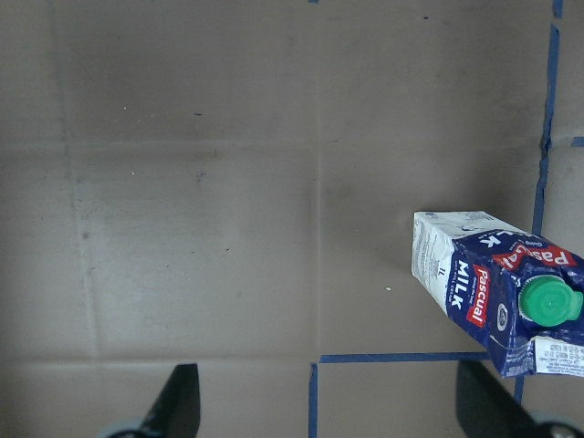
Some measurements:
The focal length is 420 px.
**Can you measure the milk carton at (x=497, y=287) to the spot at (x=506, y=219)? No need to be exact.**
~7 in

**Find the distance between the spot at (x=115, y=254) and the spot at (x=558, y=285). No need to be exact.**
It's about 16 in.

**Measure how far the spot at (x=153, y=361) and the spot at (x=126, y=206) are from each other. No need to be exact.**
approx 7 in

